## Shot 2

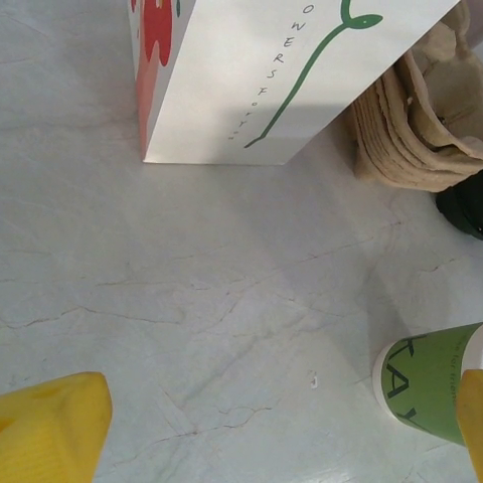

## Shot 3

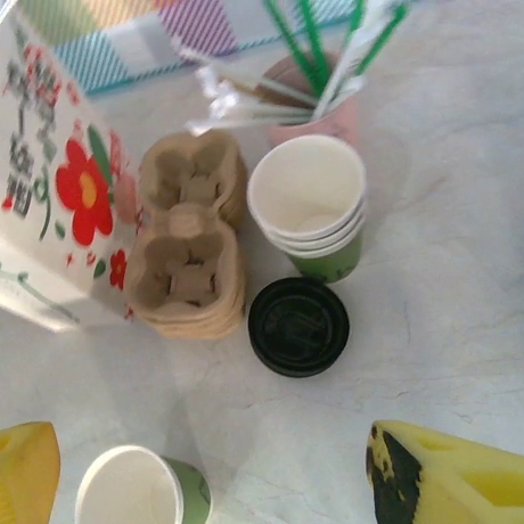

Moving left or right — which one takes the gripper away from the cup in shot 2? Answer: Left
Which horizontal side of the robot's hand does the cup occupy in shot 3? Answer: Left
